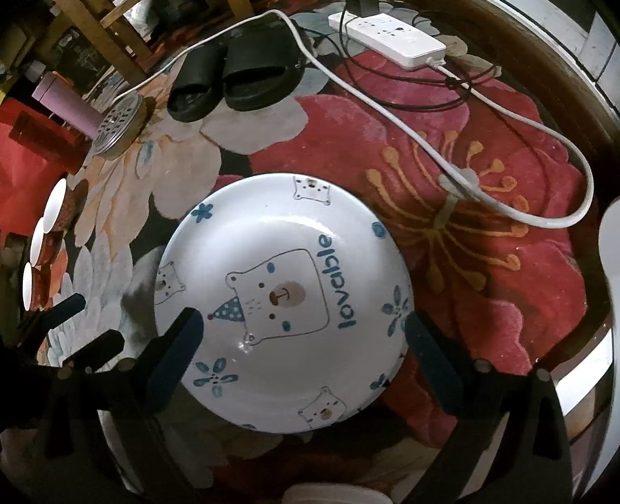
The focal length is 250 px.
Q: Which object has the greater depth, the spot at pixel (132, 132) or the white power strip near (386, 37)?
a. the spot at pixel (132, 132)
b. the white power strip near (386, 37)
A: a.
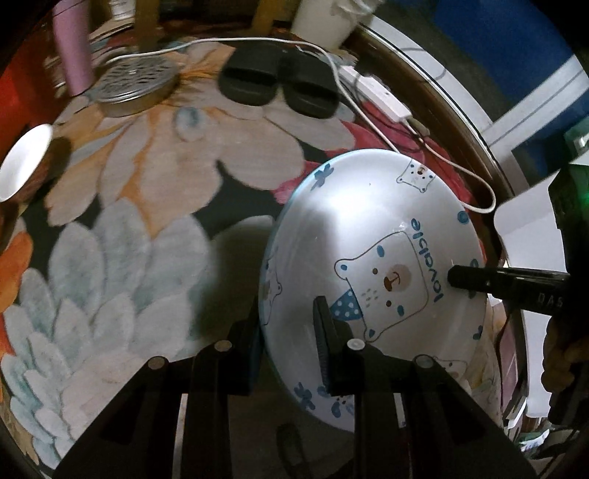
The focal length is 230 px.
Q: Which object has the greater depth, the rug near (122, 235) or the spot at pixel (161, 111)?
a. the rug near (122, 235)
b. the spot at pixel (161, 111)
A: b.
